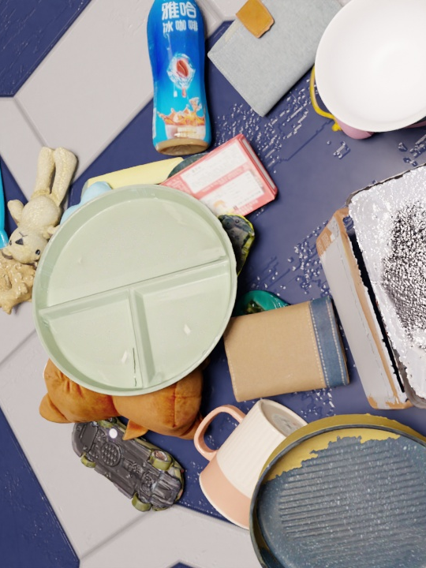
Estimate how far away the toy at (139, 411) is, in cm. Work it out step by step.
Edge pixels: (40, 400), (201, 403)
Actual size ≈ 18.1 cm
Size in pixels = √((201 - 40)² + (403 - 400)²) = 161 px
Focal length ≈ 720 px
Distance from the camera = focal length · actual size / size in pixels = 720 · 18.1 / 161 = 80.9 cm
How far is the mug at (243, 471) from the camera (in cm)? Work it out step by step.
Edge pixels: (280, 403), (219, 513)
Actual size ≈ 12.9 cm
Size in pixels = √((280 - 219)² + (513 - 403)²) = 126 px
Distance from the camera = focal length · actual size / size in pixels = 720 · 12.9 / 126 = 73.7 cm
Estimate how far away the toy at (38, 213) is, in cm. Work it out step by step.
Edge pixels: (68, 149), (8, 257)
Actual size ≈ 15.5 cm
Size in pixels = √((68 - 8)² + (257 - 149)²) = 124 px
Distance from the camera = focal length · actual size / size in pixels = 720 · 15.5 / 124 = 90.0 cm
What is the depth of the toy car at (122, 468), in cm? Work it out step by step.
Edge pixels: (78, 422), (174, 504)
Actual size ≈ 14.9 cm
Size in pixels = √((174 - 78)² + (504 - 422)²) = 126 px
Distance from the camera = focal length · actual size / size in pixels = 720 · 14.9 / 126 = 85.1 cm
